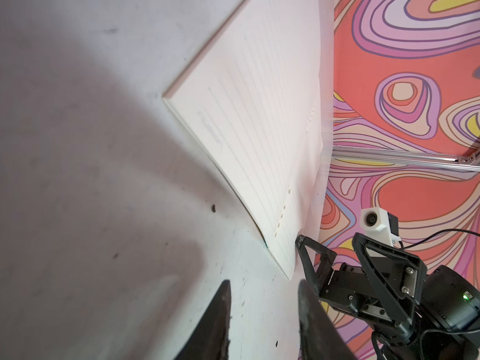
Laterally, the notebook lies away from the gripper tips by 0.4 inches to the left.
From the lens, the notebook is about 4.2 inches away.
